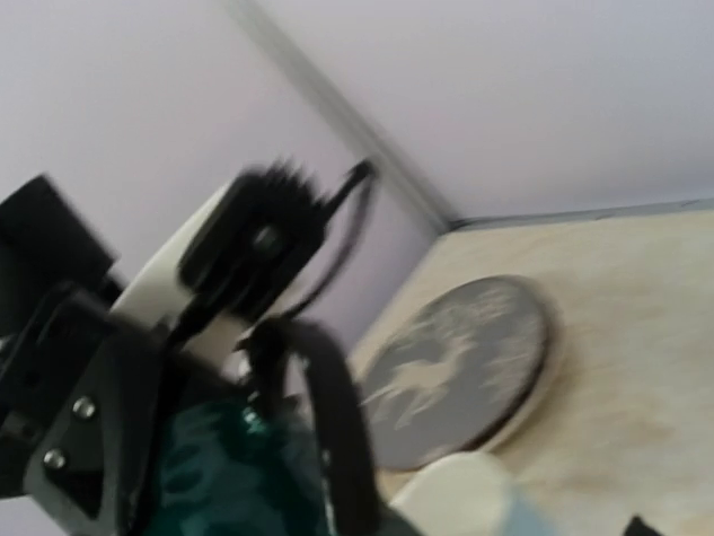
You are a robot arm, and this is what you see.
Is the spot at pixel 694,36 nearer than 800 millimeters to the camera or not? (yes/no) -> Yes
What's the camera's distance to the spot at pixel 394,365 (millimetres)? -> Roughly 575 millimeters
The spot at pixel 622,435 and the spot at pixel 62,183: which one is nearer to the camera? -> The spot at pixel 622,435
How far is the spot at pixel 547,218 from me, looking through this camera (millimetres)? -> Roughly 685 millimeters
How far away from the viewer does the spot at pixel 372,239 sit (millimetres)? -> Roughly 834 millimeters
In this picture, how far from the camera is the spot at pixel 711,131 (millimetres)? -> Roughly 447 millimeters
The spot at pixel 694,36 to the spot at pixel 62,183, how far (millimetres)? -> Roughly 670 millimeters
